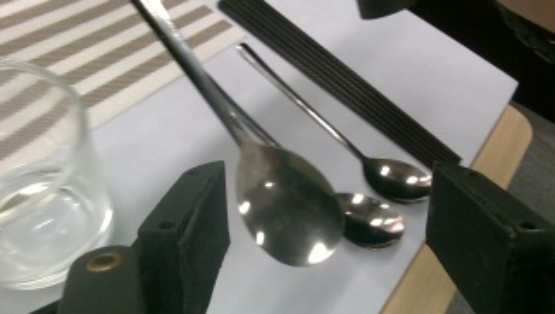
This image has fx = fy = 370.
Say how far the spoon near (285, 206) is from pixel (238, 285). Use cm. Roughly is fine.
9
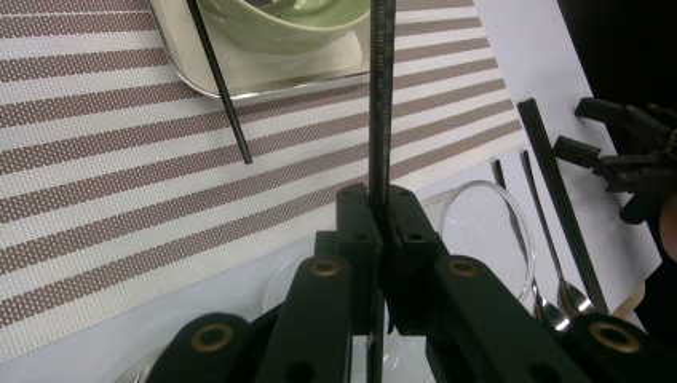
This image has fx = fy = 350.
Say how far pixel (90, 208) is from pixel (588, 198). Use cm. Roughly is fine.
46
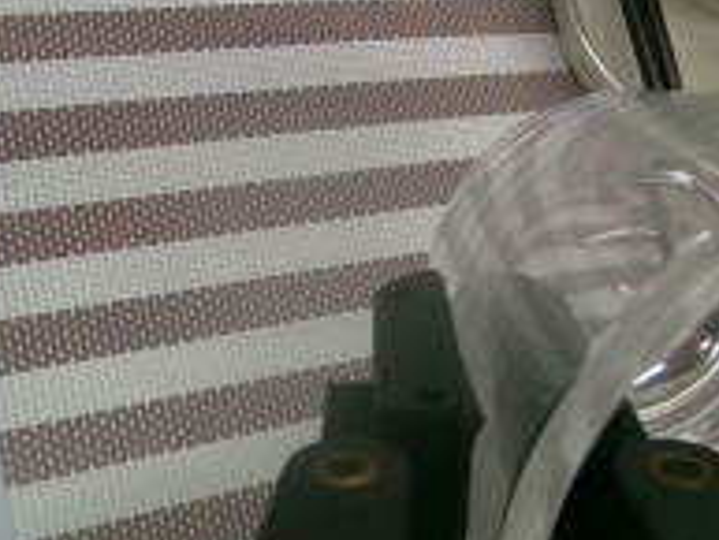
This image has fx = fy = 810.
Say how far pixel (210, 452) is from pixel (605, 13). Use cm. Roughly is fine.
15
